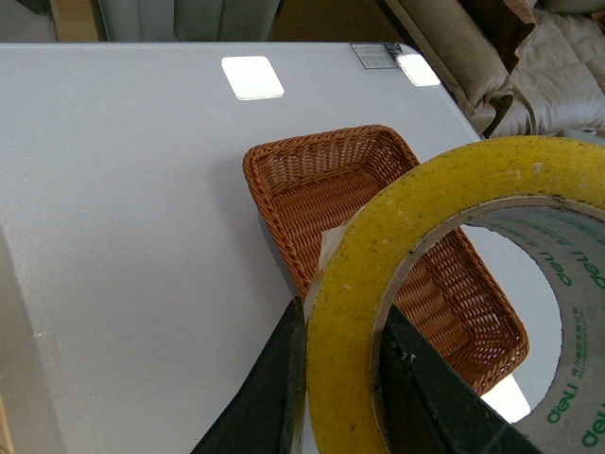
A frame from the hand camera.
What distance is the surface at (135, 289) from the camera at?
390 millimetres
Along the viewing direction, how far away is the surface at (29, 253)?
371 millimetres
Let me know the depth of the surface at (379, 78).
730 millimetres
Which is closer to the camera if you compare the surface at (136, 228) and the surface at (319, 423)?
the surface at (319, 423)
